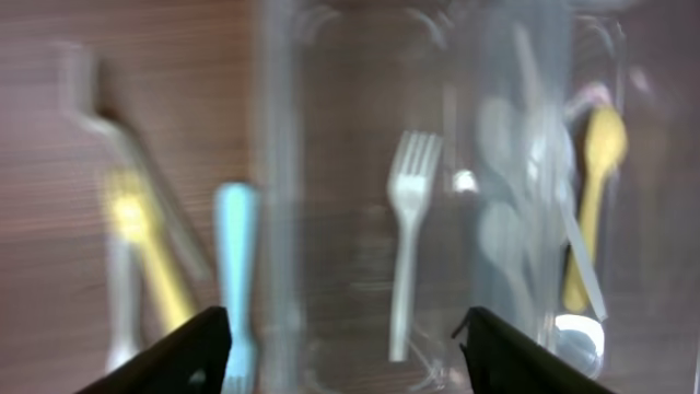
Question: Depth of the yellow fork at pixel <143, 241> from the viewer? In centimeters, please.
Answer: 24.5

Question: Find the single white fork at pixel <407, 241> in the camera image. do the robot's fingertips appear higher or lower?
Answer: lower

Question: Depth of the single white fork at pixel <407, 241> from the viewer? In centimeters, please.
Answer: 26.1

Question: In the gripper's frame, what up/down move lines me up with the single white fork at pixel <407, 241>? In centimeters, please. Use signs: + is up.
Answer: -7.2

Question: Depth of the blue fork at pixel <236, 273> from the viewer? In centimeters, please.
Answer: 25.1

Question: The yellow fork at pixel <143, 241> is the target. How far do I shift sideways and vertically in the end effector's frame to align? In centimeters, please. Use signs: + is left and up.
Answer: 14.3, -6.3

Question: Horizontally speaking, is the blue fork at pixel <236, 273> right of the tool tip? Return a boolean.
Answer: false

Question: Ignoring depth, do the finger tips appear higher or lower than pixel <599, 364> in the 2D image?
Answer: higher

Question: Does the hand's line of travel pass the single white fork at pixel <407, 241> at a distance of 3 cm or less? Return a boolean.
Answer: false

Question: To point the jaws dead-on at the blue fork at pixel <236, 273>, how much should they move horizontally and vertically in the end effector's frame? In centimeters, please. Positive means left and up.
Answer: 8.0, -8.6

